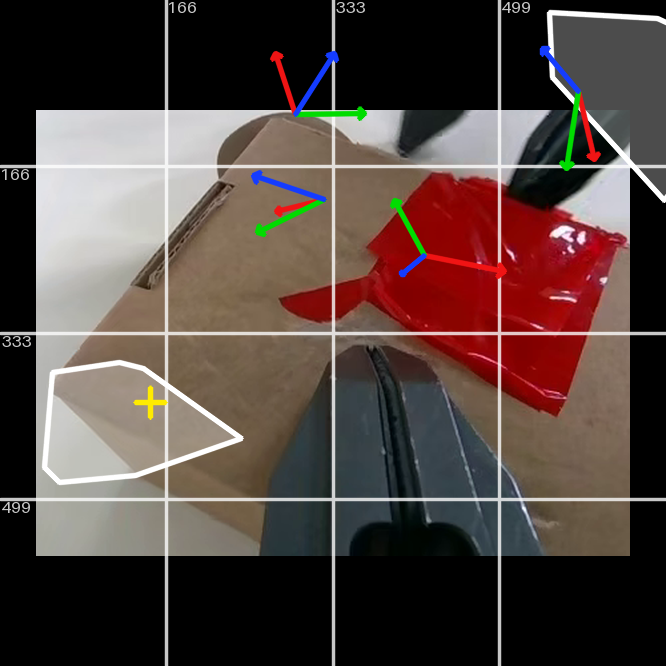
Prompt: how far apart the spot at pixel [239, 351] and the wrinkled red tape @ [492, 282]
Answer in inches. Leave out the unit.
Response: 2.4

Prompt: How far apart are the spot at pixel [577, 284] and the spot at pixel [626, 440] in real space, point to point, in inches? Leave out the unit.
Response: 1.5

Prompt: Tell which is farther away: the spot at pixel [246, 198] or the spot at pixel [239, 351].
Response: spot at pixel [246, 198]

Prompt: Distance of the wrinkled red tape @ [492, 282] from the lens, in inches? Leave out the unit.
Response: 4.8

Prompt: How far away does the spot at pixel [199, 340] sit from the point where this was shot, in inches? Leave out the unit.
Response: 4.4

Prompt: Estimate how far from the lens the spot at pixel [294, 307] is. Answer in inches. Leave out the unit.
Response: 4.6

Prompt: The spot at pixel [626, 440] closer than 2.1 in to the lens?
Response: no

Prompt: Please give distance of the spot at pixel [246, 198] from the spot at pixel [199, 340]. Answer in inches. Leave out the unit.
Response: 1.7

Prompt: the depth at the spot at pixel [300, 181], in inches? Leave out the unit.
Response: 5.4

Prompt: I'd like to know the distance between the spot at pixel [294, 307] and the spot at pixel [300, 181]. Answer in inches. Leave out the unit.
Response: 1.6

